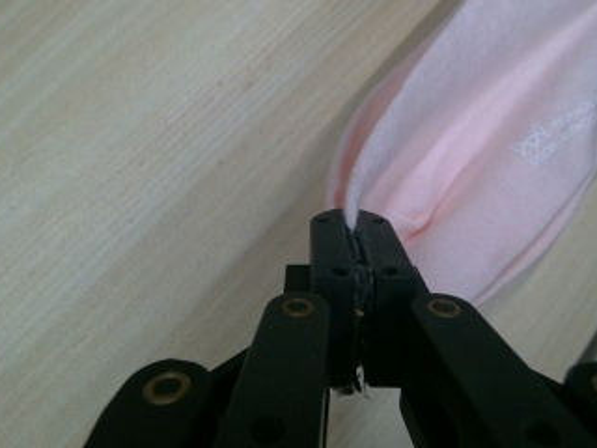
Measure the straight-line distance from the spot at pixel (163,81) to the spot at pixel (403,273). Answer in millimetres. Write numbers in words.
One hundred ten millimetres.
The spot at pixel (86,148) and the spot at pixel (403,273): which one is nearer to the camera?
The spot at pixel (403,273).
How far back from the lens is the spot at pixel (392,376) in millimetres? Write numbers in words.
Eighty millimetres.
Give me the range from the camera to the spot at pixel (125,200). Answer in millimetres. Write numbers in words.
One hundred thirty-three millimetres.
need distance the spot at pixel (125,200) to the spot at pixel (392,376)
Answer in millimetres. Write numbers in words.
Ninety-nine millimetres.
I'd like the distance from the camera to the spot at pixel (163,81). Answer in millimetres. Write numbers in words.
One hundred forty-one millimetres.
Less than 60 millimetres between the lens and the spot at pixel (131,247)?
No.
Straight-line distance, the spot at pixel (131,247) to the spot at pixel (107,152) in millimetres? Write numbers in words.
Thirty-three millimetres.
